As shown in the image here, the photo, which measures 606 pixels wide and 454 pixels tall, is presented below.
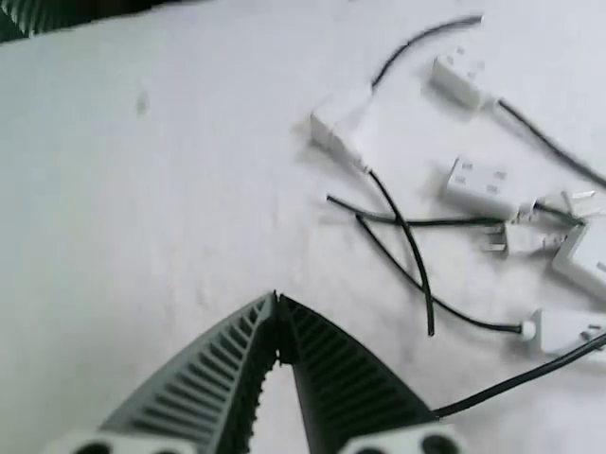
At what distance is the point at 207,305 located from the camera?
0.30 m

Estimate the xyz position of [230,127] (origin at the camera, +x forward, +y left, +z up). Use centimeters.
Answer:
(36.1, 6.2, 8.4)

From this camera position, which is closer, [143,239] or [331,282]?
[331,282]

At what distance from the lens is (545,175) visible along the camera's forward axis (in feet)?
0.99

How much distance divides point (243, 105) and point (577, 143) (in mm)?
260

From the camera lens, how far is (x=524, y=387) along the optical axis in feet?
0.82

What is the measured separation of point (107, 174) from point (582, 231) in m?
0.35

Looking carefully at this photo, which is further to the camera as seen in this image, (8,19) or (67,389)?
(8,19)

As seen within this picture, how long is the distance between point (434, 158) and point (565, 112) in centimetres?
10.5

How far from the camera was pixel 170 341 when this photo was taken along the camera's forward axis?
28.9 cm

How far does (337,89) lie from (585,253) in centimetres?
21.9

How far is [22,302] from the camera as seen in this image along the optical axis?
31.7 centimetres

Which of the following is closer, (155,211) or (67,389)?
(67,389)

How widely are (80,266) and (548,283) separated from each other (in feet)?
1.07

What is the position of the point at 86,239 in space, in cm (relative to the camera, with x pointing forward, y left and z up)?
(33.3, 16.9, -1.0)

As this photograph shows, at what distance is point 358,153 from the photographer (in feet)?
1.01

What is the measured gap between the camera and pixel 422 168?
1.048ft

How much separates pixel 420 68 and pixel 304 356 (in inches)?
12.51

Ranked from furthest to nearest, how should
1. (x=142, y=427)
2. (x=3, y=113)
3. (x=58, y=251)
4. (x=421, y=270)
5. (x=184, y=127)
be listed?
(x=3, y=113) > (x=184, y=127) > (x=58, y=251) > (x=421, y=270) > (x=142, y=427)

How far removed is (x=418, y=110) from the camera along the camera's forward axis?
1.120ft

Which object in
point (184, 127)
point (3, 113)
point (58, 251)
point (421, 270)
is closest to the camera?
point (421, 270)

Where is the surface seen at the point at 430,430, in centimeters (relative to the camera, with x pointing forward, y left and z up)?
(7.6, -2.2, -3.6)

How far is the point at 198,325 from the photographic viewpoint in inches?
11.47
